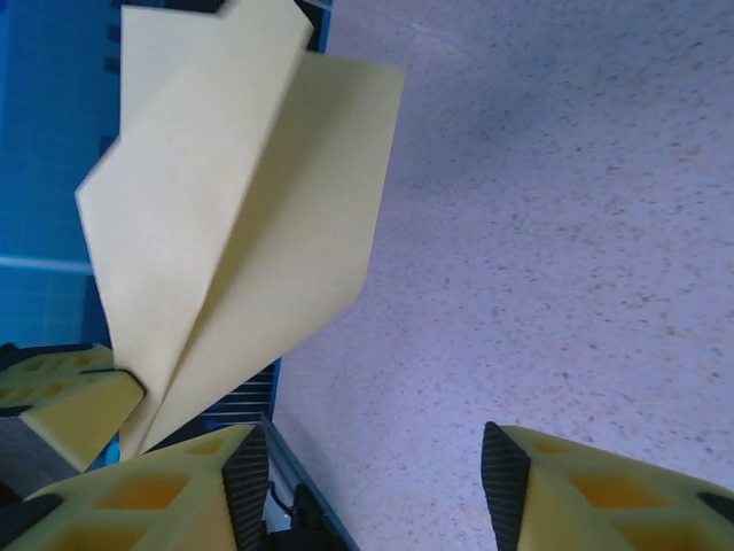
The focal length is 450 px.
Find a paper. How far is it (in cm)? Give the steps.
Pixel: (289, 270)
Opposite edges: (79, 203), (367, 260)
Apparent size = sqrt((367 - 79)^2 + (260 - 203)^2) = 294 px
Real size: about 10.8 cm
Distance from the camera = focal length * real size / apparent size = 450 * 10.8 / 294 = 16.5 cm
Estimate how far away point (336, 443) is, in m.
0.54
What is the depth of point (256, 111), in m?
0.13
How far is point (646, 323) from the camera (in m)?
0.24
